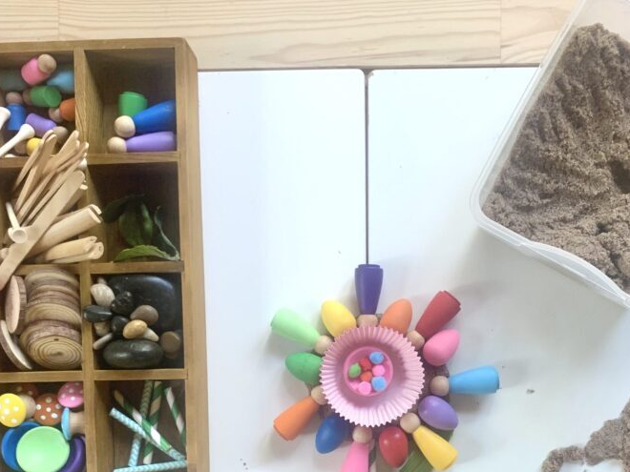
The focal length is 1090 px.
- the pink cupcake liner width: 76mm.
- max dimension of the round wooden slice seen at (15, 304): 42mm.
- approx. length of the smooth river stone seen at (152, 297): 57mm.
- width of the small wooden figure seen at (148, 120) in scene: 18mm.
